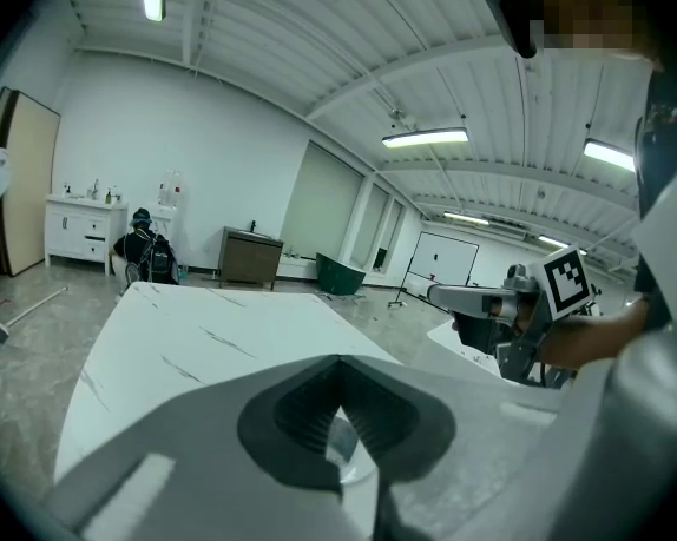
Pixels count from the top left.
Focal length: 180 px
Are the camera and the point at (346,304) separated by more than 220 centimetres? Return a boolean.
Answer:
True
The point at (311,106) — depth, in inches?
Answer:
Approx. 84 inches
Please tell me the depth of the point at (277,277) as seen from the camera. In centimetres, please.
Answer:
Approx. 310 centimetres
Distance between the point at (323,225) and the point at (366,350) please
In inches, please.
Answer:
Approx. 127 inches
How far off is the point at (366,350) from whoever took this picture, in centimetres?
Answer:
Approx. 52 centimetres
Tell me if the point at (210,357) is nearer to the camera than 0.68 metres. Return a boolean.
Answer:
True
